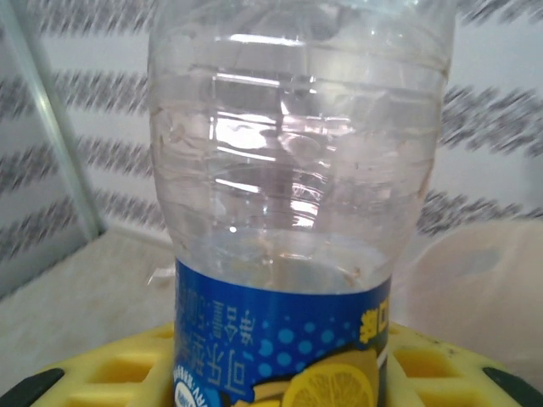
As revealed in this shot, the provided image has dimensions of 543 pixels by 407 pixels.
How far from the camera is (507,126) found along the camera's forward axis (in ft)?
1.222

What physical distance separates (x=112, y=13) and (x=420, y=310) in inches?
24.25

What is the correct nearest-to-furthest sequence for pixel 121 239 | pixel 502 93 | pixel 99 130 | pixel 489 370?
pixel 489 370
pixel 502 93
pixel 99 130
pixel 121 239

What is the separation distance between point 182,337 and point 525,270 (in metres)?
0.335

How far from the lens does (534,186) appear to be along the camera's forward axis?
38.8 centimetres

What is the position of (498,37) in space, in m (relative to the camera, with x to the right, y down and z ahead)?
(0.234, -0.175, 0.340)

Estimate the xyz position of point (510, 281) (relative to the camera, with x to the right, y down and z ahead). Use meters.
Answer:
(0.216, 0.068, 0.299)

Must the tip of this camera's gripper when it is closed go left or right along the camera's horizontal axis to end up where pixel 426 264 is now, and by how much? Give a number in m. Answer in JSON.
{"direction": "right", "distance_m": 0.116}

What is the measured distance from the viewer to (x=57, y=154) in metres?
0.737

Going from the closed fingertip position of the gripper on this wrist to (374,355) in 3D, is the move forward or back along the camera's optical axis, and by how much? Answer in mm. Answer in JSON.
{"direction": "back", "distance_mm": 35}

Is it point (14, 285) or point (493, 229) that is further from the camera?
point (14, 285)

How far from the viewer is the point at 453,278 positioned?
0.286m

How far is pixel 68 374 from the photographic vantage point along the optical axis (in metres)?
0.062

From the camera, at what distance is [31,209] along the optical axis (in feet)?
2.354

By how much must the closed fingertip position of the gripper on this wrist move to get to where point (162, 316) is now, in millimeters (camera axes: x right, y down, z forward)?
(-194, 159, 495)

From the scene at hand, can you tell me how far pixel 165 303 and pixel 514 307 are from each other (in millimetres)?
529

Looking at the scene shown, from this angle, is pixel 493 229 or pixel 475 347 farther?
pixel 475 347

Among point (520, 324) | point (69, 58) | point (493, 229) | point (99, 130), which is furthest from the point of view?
point (99, 130)

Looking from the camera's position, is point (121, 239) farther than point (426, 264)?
Yes

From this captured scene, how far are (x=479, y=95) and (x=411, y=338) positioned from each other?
38.9 cm

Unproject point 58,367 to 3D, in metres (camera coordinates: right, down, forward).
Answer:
(-0.042, 0.031, 0.065)

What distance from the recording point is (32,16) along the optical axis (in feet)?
2.032

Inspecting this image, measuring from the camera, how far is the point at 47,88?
2.222ft

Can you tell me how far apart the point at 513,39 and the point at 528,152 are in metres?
0.124

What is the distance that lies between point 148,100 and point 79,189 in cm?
34.0

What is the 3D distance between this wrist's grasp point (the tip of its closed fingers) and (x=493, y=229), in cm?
26.0

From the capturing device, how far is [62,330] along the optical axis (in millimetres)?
571
